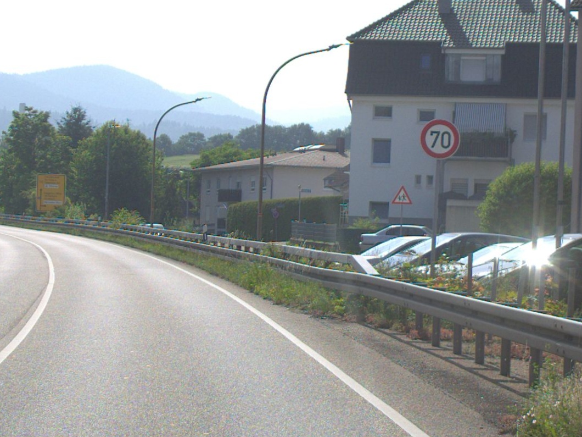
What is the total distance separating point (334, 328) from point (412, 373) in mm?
6738

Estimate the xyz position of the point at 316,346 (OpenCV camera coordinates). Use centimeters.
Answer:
(30, 148, 2189)

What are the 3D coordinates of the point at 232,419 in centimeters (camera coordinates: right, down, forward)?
(-43, 149, 1402)

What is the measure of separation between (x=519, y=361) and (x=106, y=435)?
22.4ft

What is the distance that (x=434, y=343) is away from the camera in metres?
23.1

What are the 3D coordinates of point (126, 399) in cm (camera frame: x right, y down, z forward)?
(-135, 147, 1535)

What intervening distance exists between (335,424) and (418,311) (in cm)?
1152

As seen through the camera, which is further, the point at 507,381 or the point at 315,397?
the point at 507,381

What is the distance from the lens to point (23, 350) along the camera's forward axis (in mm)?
20653

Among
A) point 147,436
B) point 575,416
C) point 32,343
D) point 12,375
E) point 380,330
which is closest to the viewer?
point 575,416

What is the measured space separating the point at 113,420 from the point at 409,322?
12434 millimetres

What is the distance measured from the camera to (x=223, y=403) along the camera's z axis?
50.1 ft

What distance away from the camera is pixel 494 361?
20163 millimetres

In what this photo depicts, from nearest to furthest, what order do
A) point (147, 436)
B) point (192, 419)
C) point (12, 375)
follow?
point (147, 436) → point (192, 419) → point (12, 375)

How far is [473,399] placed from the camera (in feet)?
52.0

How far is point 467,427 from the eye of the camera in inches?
541

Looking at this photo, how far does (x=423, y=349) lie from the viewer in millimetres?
21859

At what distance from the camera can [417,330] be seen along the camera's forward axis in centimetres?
2523

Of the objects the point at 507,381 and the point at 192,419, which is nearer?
the point at 192,419

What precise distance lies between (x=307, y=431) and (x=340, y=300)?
50.4ft

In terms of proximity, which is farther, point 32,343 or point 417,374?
point 32,343

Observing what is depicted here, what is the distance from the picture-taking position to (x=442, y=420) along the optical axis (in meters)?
14.2

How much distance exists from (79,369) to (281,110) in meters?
35.4
